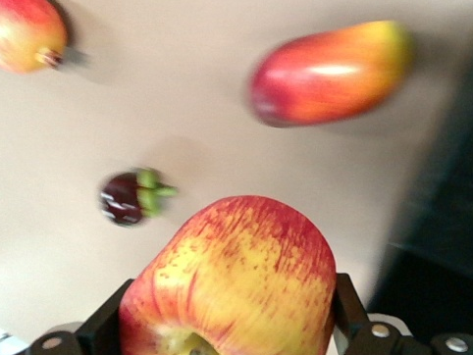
Prompt: Measure the straight-line distance from the mango at x=328, y=75 to the apple at x=231, y=288.
Response: Roughly 173 millimetres

Prompt: How wide does the hand have to open to take the mango?
Response: Roughly 60 millimetres

Prompt: Can you tell me whether the mango or the apple is closer to the camera?
Response: The apple

Prompt: What's the distance from my viewpoint to the green stem?
Response: Roughly 406 millimetres

Prompt: What's the span of the mango along its longest direction?
Response: Roughly 116 millimetres

